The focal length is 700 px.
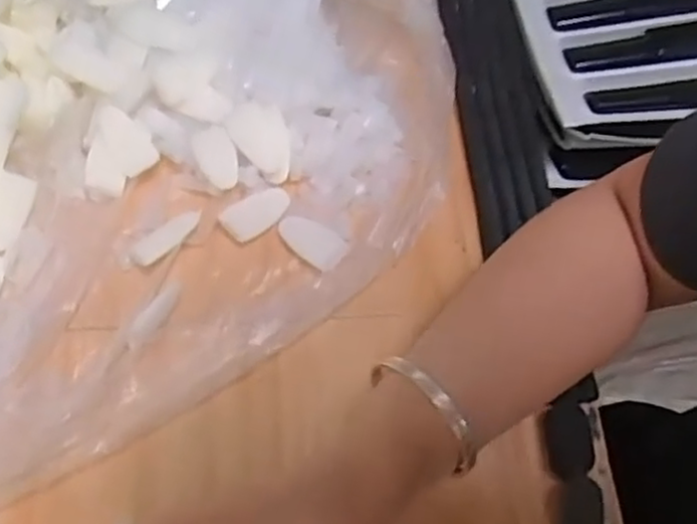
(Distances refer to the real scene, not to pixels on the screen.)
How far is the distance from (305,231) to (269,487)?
0.489ft

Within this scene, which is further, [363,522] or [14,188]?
[14,188]

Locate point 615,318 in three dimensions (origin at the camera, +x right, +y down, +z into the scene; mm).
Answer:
(121, 26, 327)

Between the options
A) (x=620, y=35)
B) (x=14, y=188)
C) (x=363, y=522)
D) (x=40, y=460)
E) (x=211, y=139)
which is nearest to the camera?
(x=363, y=522)

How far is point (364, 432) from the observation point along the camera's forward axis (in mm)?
261

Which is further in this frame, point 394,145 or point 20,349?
point 394,145

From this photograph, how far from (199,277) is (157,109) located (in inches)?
4.48

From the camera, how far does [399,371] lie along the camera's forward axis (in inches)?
11.36

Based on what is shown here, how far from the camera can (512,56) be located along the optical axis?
1.632ft

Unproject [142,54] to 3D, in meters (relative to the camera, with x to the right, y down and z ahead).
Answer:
(-0.131, -0.130, 0.445)

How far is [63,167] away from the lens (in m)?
0.421

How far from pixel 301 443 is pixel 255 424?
27 mm

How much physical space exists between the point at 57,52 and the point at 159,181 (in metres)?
0.093

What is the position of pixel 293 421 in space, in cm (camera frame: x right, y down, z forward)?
(-3.1, 8.9, 38.5)

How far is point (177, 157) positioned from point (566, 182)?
0.295m

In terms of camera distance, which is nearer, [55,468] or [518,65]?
[55,468]

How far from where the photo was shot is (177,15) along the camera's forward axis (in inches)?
18.04

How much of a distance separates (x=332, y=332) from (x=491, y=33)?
0.801 feet

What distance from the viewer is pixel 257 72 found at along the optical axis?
45.8 cm

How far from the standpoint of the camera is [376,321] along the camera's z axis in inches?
15.83

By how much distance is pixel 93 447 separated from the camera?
1.166ft

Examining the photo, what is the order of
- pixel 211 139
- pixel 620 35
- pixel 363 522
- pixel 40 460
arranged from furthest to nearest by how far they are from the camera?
pixel 620 35 > pixel 211 139 > pixel 40 460 > pixel 363 522

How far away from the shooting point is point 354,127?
0.450 m
